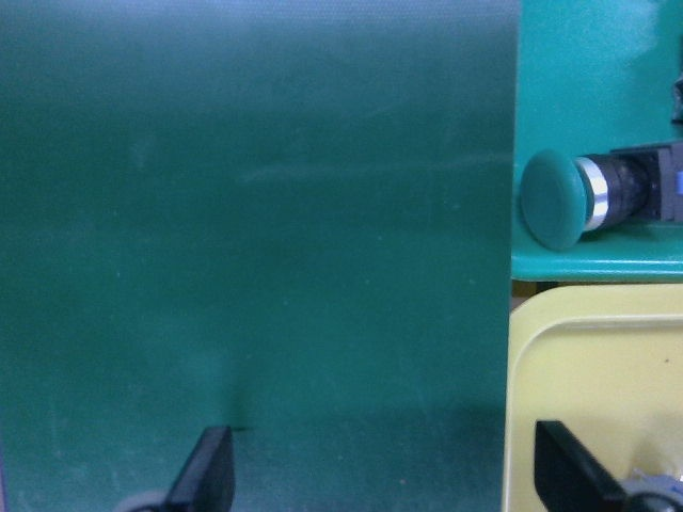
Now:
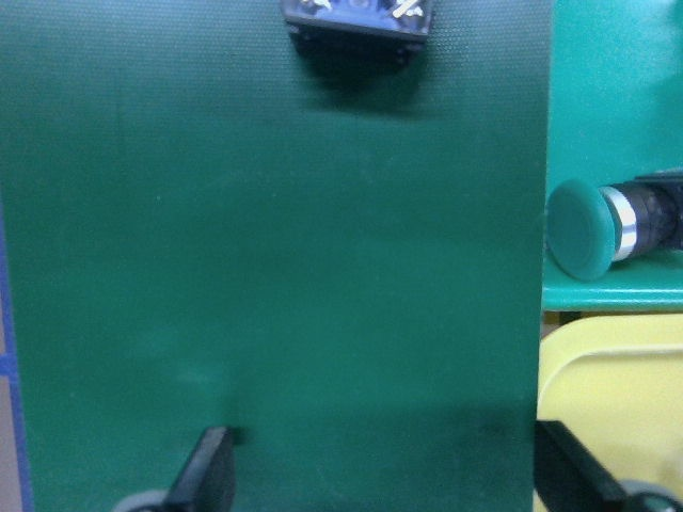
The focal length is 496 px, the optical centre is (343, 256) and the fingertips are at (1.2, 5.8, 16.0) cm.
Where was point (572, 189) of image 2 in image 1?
[546, 159]
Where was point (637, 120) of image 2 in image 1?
[612, 92]
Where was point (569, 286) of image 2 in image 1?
[542, 256]
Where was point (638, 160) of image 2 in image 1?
[613, 132]
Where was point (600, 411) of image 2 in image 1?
[575, 383]
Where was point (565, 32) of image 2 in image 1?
[539, 8]
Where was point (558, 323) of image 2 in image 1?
[532, 294]
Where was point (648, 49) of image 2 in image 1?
[623, 22]
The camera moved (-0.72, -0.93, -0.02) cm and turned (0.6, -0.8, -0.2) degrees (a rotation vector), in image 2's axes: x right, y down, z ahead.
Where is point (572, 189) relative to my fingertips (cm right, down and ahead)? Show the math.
Match in image 1: (546, 159)
Lens distortion: small
Corrected for the turn = (546, 159) rotated by (-0.6, 0.8, 0.2) degrees = (554, 165)
Parallax in y = 165 - 189 = -24 px
Pixels from centre = 165 - 256 = -91 px
Depth = (focal length * move down - pixels from centre * move ahead) / parallax = (496 * (-0.93) - (-91) * (-0.02)) / (-24) = (-461.28 - 1.82) / (-24) = -463.1 / (-24) = 19.3 cm
Right of the camera = (x - centre x) * depth / focal length = (572 - 343) * 19.3 / 496 = 8.9 cm
Down from the camera = (y - centre y) * depth / focal length = (189 - 256) * 19.3 / 496 = -2.6 cm
Offset = (right, down, depth) - fingertips = (8.9, -2.6, 19.3) - (1.2, 5.8, 16.0) = (7.7, -8.4, 3.3) cm
Is that point where the fingertips would close? no
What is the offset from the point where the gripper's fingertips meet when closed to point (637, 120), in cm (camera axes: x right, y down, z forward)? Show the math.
Match in image 1: (612, 92)
Lens distortion: small
Corrected for the turn = (612, 92) rotated by (-0.6, 0.8, 0.2) degrees = (621, 97)
Parallax in y = 97 - 120 = -23 px
Pixels from centre = 97 - 256 = -159 px
Depth = (focal length * move down - pixels from centre * move ahead) / parallax = (496 * (-0.93) - (-159) * (-0.02)) / (-23) = (-461.28 - 3.18) / (-23) = -464.46 / (-23) = 20.2 cm
Right of the camera = (x - centre x) * depth / focal length = (637 - 343) * 20.2 / 496 = 12.0 cm
Down from the camera = (y - centre y) * depth / focal length = (120 - 256) * 20.2 / 496 = -5.5 cm
Offset = (right, down, depth) - fingertips = (12.0, -5.5, 20.2) - (1.2, 5.8, 16.0) = (10.8, -11.3, 4.2) cm
Is that point where the fingertips would close? no
